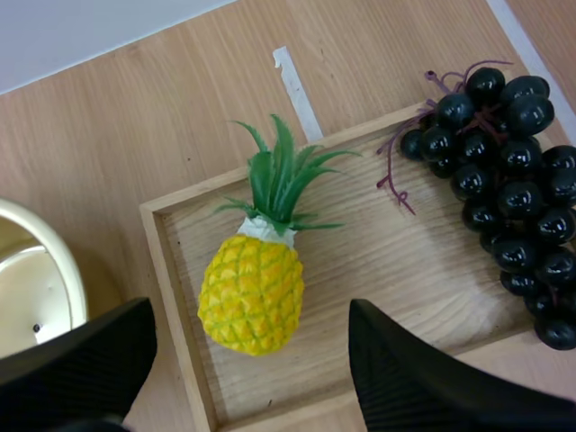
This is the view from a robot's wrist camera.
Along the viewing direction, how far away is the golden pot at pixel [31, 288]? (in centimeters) 25.6 cm
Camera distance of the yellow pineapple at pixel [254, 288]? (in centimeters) 17.3 cm
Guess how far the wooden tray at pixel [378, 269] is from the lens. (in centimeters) 22.4 cm
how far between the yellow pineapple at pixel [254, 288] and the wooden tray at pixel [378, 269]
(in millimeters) 91 mm
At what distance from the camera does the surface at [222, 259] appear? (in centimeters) 18.5 cm
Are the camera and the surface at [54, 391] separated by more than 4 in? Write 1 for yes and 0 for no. 0
